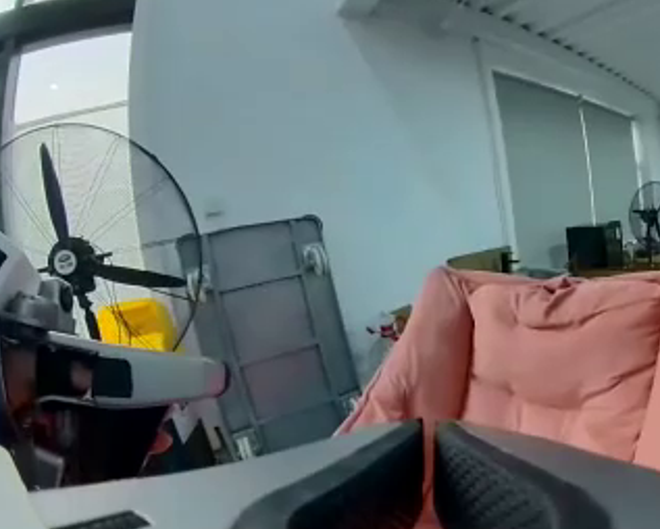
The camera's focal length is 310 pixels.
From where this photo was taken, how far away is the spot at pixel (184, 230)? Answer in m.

1.52 m

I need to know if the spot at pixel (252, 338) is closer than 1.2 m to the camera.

no

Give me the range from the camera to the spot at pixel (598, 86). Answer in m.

2.62 m

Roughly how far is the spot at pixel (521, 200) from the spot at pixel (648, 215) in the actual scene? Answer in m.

1.84 m

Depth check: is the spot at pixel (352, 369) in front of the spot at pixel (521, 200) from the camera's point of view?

yes

